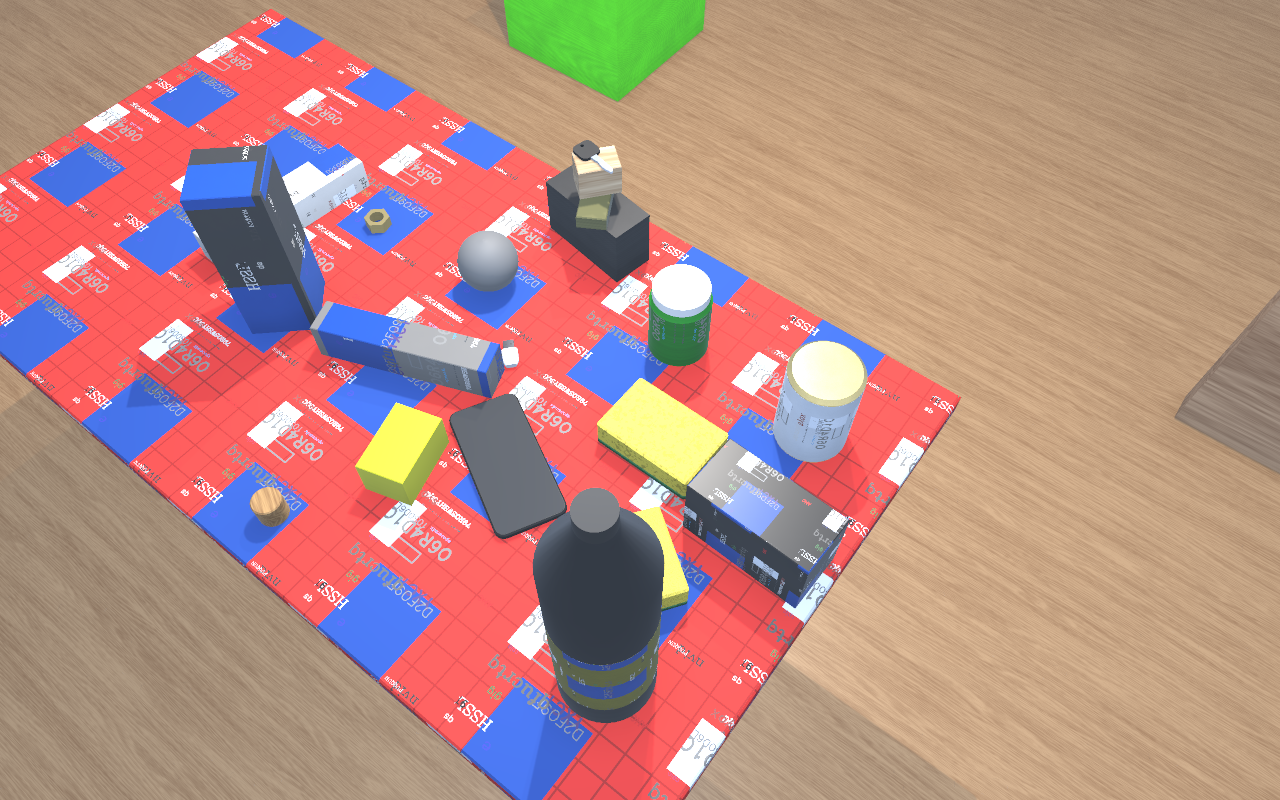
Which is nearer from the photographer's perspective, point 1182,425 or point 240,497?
point 240,497

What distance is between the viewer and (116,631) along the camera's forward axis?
1491 millimetres

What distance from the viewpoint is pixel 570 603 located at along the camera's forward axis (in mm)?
603

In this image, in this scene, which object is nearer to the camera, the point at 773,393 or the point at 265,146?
the point at 265,146

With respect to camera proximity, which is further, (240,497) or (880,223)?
(880,223)

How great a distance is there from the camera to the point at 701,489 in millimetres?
833

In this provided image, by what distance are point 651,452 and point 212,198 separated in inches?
18.28

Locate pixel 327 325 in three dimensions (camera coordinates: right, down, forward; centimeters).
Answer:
(-32.1, -7.6, 97.4)

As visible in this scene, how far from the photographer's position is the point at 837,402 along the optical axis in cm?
85.2

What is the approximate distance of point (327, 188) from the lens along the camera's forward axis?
1101 mm

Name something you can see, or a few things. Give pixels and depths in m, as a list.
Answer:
- block (597, 244): 1.049 m
- phone (507, 466): 0.928 m

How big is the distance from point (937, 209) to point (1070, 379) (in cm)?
46.9

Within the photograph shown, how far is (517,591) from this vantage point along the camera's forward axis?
34.10 inches

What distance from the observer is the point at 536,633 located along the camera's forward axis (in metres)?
0.845

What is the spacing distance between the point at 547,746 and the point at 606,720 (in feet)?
0.175

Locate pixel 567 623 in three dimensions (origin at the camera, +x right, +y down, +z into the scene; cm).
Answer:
(-4.7, 14.5, 61.6)

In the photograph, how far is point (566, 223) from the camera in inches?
42.39

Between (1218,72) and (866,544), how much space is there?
158.4cm
